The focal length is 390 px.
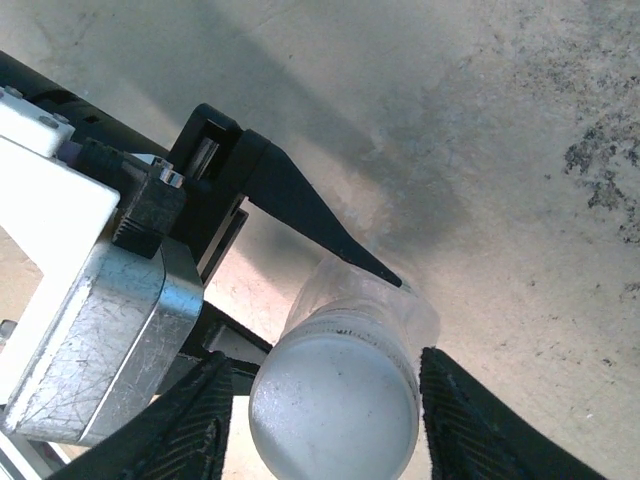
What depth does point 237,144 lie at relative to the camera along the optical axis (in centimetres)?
13.4

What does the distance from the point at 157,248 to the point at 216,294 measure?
18.8 centimetres

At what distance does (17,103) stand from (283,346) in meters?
0.073

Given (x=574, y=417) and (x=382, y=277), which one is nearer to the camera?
(x=382, y=277)

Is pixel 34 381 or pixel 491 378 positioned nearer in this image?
pixel 34 381

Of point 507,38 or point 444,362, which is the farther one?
point 507,38

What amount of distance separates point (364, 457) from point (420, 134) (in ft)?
0.664

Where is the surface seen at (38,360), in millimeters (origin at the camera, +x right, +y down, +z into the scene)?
(-53, 23, 73)

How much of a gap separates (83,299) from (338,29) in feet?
0.789

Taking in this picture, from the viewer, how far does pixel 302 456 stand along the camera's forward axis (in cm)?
8.9

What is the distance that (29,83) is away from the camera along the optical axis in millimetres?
147

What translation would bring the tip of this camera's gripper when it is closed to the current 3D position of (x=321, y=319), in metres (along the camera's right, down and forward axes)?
(-0.001, -0.012, 0.006)

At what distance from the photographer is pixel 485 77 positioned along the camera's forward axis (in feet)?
0.791

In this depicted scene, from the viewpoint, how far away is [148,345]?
79 millimetres

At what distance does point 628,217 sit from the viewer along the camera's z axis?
229 millimetres

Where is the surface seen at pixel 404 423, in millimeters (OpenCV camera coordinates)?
(20, 43, 91)

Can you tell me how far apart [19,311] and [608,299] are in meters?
0.396

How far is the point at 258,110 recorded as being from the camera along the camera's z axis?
26.1 centimetres

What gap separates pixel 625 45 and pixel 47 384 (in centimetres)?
31.5

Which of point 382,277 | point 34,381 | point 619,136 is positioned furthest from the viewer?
point 619,136

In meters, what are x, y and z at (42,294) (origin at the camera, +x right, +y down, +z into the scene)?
(-0.054, 0.011, 0.076)

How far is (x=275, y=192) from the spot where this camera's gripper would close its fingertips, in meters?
0.067

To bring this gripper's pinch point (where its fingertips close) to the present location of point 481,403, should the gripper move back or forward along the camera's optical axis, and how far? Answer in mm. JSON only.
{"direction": "back", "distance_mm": 30}

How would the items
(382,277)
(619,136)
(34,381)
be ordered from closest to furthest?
1. (34,381)
2. (382,277)
3. (619,136)

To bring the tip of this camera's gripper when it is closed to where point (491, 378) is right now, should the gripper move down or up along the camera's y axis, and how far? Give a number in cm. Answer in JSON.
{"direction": "down", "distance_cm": 5.4}

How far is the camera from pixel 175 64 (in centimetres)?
27.0

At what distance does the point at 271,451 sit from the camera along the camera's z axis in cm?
9.0
